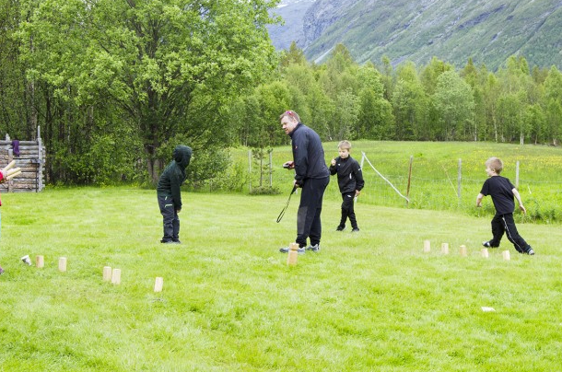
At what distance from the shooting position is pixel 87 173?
33.5 metres

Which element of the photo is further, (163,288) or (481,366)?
(163,288)

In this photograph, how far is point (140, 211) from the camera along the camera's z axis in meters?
20.0

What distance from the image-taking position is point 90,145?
33.0 metres

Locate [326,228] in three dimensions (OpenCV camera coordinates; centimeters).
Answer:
(126, 118, 1684)

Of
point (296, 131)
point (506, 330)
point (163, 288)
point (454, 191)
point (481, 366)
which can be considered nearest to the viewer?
point (481, 366)

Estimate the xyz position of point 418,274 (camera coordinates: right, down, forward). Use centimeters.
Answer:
(218, 140, 963)

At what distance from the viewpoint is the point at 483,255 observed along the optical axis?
37.1 feet

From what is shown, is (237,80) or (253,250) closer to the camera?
(253,250)

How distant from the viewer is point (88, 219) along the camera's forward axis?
57.4 ft

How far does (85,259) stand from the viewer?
10.4 meters

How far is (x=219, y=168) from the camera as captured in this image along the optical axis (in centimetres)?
3149

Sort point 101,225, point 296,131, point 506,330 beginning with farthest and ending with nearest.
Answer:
point 101,225 → point 296,131 → point 506,330

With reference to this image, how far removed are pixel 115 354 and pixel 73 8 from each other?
26390mm

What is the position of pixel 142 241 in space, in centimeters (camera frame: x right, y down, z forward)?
(-291, 116, 1273)

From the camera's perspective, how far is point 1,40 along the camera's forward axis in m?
35.7

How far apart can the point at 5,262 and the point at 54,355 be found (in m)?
4.79

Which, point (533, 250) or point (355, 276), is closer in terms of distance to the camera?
point (355, 276)

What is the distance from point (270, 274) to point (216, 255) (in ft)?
6.02

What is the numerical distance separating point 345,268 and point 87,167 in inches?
1004

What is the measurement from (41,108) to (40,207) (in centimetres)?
1874

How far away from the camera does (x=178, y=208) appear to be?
12096 millimetres

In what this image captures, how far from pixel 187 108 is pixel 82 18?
276 inches
